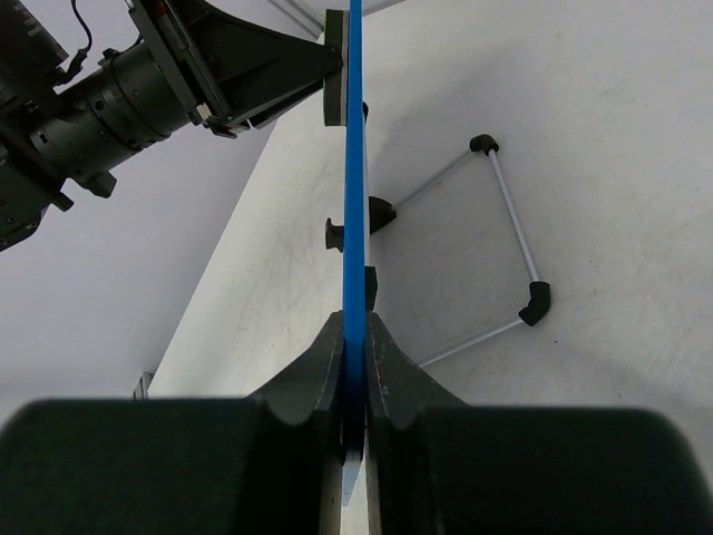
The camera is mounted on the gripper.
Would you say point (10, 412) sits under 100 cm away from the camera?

Yes.

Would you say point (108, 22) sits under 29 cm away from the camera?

No.

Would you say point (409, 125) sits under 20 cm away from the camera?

No.

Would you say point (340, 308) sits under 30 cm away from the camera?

No.

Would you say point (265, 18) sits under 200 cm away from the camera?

Yes.

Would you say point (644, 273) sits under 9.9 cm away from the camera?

No.

